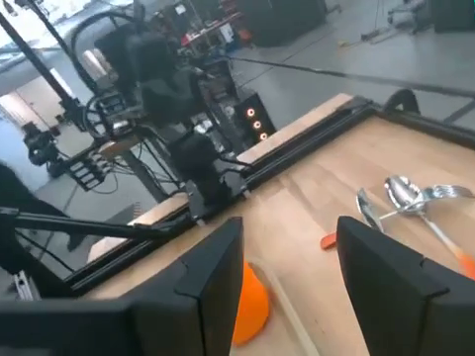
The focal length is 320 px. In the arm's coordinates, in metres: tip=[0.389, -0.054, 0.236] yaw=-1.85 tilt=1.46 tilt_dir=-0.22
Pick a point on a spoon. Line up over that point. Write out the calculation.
Spoon: at (405, 194)
Where the gripper would land: below the image
Gap right in the image ≈ 0.085 m
Gap up in the image ≈ 0.271 m
Image right, in the arm's axes = (cos(yaw), sin(yaw)) = (cos(-1.85), sin(-1.85)) = (-0.276, -0.961)
Image up, in the arm's axes = (-sin(yaw), cos(yaw)) = (0.961, -0.276)
Move = gap right · image right + gap up · image up = 0.085 · (-0.276, -0.961) + 0.271 · (0.961, -0.276) = (0.237, -0.156) m
Goal = tip + move = (0.389, -0.054) + (0.237, -0.156) = (0.626, -0.210) m
Distance to move = √(0.237² + (-0.156)²) = 0.284 m
Lined up to begin with (within 0.02 m)? 0.284 ≥ 0.02, so no
